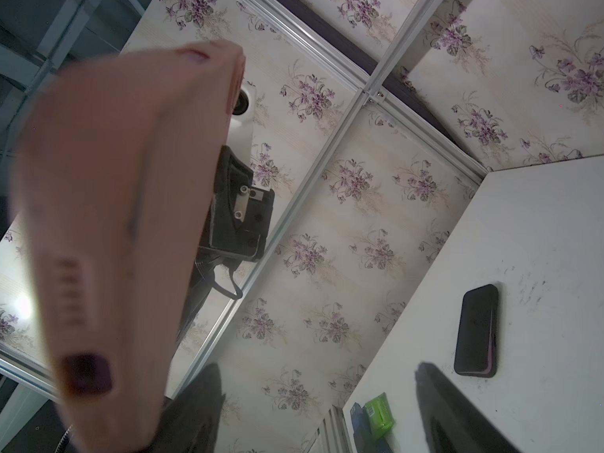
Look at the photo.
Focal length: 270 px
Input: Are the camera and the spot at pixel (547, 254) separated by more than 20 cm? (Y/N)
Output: Y
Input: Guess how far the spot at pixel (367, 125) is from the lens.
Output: 71.7 cm
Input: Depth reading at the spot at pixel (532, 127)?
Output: 50.8 cm
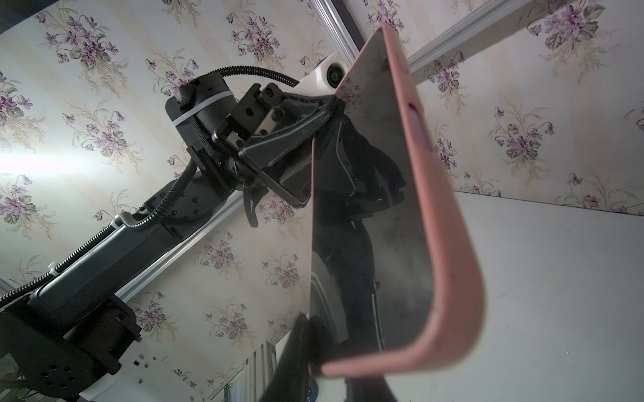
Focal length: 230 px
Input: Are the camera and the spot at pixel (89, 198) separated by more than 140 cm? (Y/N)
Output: N
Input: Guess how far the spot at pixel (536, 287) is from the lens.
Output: 36.7 cm
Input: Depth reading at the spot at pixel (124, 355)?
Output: 33.0 cm
